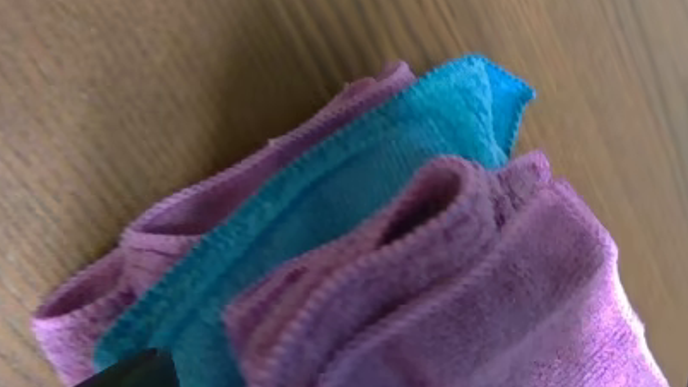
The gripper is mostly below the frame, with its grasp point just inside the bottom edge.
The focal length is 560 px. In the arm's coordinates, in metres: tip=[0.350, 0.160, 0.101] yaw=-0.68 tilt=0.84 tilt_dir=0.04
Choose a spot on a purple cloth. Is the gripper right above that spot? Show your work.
Purple cloth: pixel (79, 312)
Where the gripper would land: (333, 341)
Error right in the picture ≈ -0.038 m
Error up in the picture ≈ 0.001 m
Picture right, in the arm's axes = (cos(yaw), sin(yaw)) = (cos(-0.68), sin(-0.68)) = (0.778, -0.629)
Picture up, in the arm's axes = (-sin(yaw), cos(yaw)) = (0.629, 0.778)
Move = error right × picture right + error up × picture up = -0.038 × (0.778, -0.629) + 0.001 × (0.629, 0.778) = (-0.029, 0.025) m
Goal = tip + move = (0.350, 0.160) + (-0.029, 0.025) = (0.321, 0.185) m
Length of the move = √((-0.029)² + 0.025²) = 0.038 m
Lined up (within 0.02 m)? 0.038 ≥ 0.02, so no
